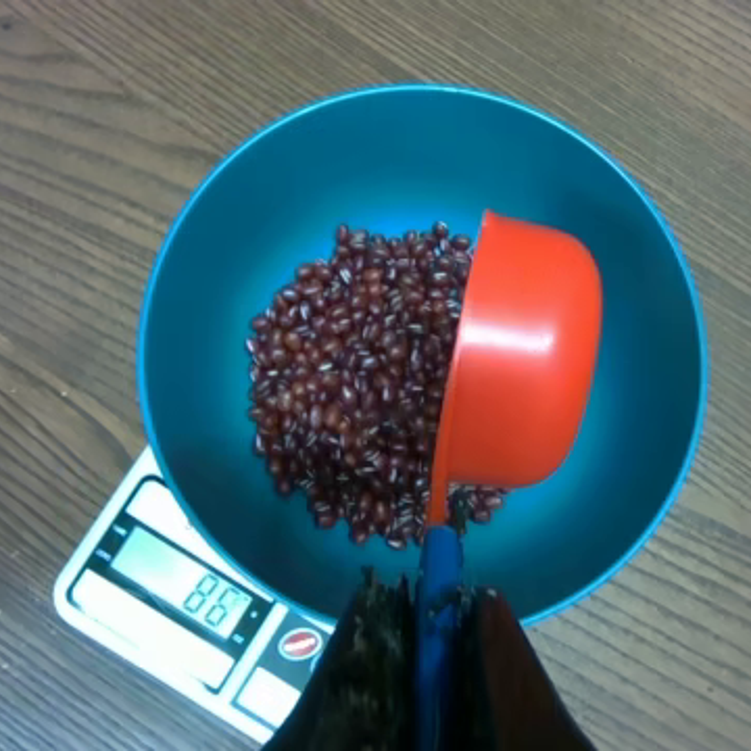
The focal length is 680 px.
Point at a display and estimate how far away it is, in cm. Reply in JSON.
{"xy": [149, 562], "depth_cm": 25.3}
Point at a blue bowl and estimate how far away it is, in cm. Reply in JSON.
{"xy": [395, 157], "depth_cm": 23.9}
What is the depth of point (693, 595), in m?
0.30
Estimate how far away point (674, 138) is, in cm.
34.5
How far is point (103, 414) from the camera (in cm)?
27.8
